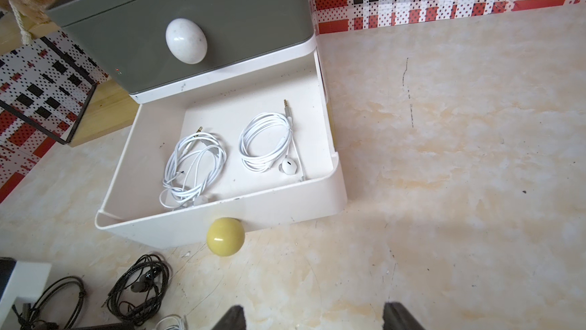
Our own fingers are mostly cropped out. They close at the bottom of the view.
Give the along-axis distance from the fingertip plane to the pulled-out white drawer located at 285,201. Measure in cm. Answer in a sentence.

The fingertips would come level with the pulled-out white drawer located at 285,201 after a forward move of 8.6 centimeters.

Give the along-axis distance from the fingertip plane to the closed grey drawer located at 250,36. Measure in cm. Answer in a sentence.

The fingertips would come level with the closed grey drawer located at 250,36 after a forward move of 16.6 centimeters.

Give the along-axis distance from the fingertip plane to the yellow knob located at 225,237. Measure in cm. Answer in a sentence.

The fingertips would come level with the yellow knob located at 225,237 after a forward move of 7.7 centimeters.

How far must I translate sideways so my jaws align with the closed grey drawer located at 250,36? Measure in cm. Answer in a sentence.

The off-center distance of the closed grey drawer located at 250,36 from the gripper centerline is 5.5 centimeters to the left.

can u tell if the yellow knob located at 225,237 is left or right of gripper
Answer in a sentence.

The lateral correction needed for the yellow knob located at 225,237 is to the left.

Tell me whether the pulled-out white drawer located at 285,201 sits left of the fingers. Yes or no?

Yes.

